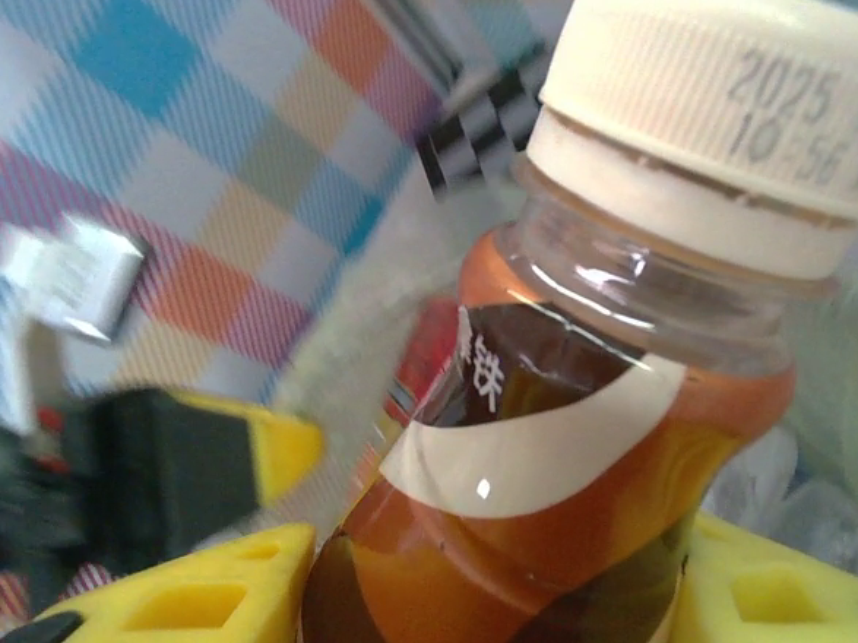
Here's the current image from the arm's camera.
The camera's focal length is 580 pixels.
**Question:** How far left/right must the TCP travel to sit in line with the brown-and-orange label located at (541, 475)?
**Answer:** right: 7mm

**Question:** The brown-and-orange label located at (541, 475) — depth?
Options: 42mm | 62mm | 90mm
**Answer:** 62mm

